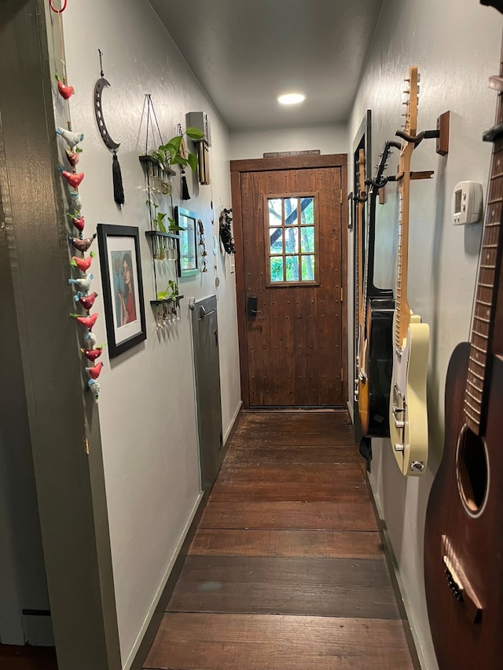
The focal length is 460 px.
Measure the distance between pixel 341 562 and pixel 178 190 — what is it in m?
1.90

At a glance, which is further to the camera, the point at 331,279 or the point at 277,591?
the point at 331,279

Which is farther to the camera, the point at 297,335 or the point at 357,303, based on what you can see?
the point at 297,335

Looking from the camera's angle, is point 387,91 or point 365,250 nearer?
point 387,91

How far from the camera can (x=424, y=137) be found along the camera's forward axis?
116 centimetres

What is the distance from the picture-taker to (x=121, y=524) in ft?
4.86

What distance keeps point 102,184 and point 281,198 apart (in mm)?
2723

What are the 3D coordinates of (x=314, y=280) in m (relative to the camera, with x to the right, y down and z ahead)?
(0.54, -0.47, 3.97)

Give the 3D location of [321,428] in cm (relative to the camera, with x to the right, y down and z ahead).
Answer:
(56, 74, 367)

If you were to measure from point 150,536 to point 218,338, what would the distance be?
1617 mm

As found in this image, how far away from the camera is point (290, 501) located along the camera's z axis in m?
2.63

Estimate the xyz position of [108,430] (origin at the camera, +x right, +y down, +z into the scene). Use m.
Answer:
(-0.43, 0.29, 1.39)

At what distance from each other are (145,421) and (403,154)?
1.23m

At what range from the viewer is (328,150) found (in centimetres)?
380

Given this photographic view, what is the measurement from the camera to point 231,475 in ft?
9.70

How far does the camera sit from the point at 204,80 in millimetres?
2701

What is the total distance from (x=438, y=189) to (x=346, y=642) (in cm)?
159

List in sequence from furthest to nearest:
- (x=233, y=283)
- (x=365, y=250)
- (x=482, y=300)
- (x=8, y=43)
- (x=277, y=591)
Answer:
1. (x=233, y=283)
2. (x=365, y=250)
3. (x=277, y=591)
4. (x=8, y=43)
5. (x=482, y=300)

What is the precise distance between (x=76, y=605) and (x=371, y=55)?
106 inches

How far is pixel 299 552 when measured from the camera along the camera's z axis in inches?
85.9

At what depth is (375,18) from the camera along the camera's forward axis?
2.07 metres

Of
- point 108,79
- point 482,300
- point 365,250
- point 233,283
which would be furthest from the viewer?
point 233,283

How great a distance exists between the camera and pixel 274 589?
6.42ft
